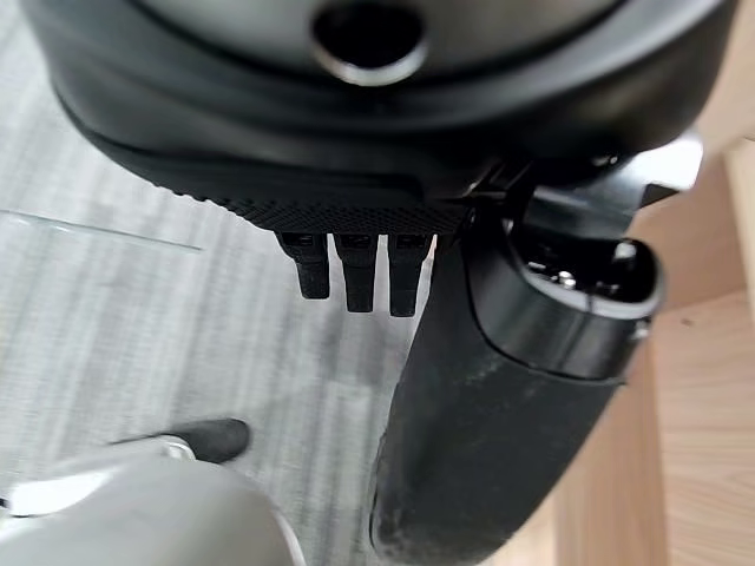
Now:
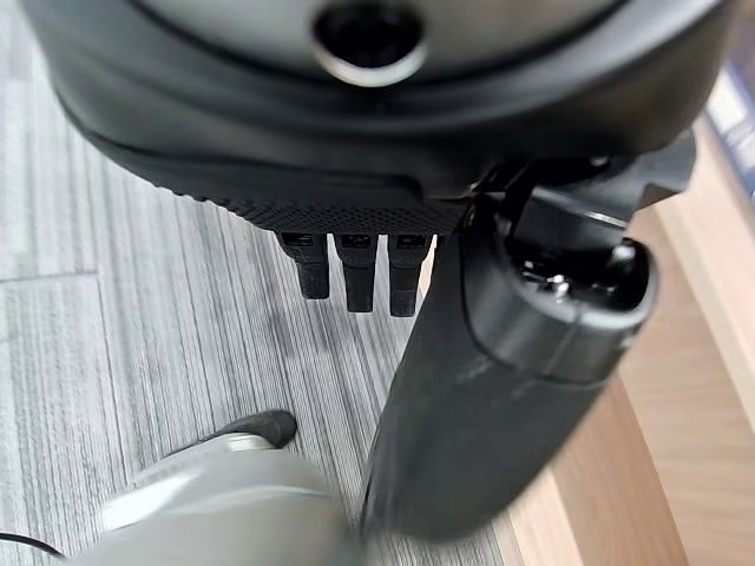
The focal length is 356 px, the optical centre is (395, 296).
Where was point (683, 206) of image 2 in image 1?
out of view
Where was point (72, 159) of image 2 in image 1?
hidden
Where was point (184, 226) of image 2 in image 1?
hidden
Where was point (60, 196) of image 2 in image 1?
hidden
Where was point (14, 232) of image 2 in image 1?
[151, 197]
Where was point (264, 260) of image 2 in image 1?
hidden
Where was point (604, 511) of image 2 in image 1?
out of view
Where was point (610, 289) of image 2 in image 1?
on the gripper
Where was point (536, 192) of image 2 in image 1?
on the gripper
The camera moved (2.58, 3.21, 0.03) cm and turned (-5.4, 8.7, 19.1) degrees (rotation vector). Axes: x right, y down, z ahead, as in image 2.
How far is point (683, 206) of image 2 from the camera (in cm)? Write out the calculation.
Match in image 1: out of view, so can't triangulate
Depth by eye ≈ 27.4 cm
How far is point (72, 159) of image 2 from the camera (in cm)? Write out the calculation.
Match in image 1: hidden, so can't triangulate
Depth by eye ≈ 55.7 cm
